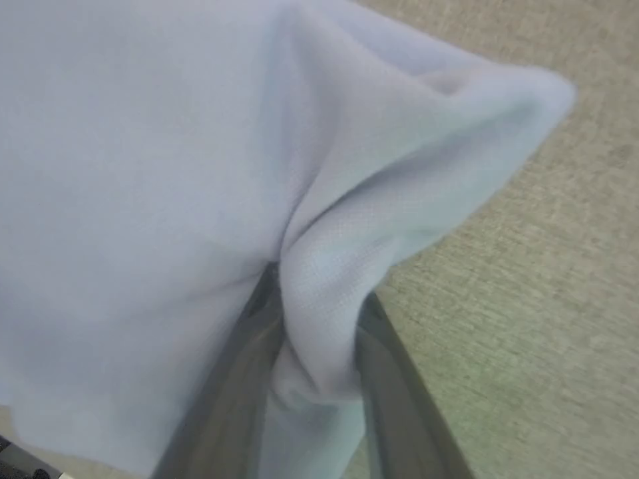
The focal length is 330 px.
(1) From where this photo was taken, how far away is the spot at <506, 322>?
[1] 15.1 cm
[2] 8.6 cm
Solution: 2
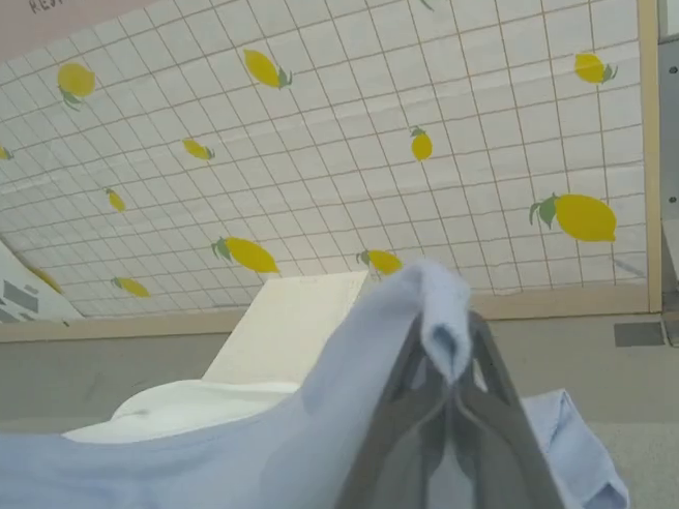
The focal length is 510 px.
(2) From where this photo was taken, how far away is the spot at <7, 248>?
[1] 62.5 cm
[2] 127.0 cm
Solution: 2
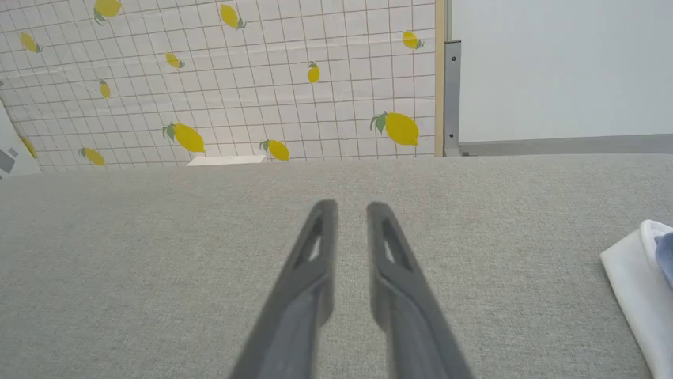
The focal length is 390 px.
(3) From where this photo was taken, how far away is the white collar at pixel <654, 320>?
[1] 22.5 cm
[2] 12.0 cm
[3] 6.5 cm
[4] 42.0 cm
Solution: 1
